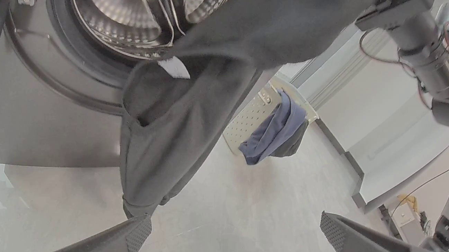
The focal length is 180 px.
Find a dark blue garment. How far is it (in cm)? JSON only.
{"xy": [279, 126], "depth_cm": 61.9}
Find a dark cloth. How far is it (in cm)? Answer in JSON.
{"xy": [289, 148], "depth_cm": 82.9}
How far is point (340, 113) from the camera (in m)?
2.145
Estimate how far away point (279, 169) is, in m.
0.992
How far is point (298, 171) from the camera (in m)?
1.127
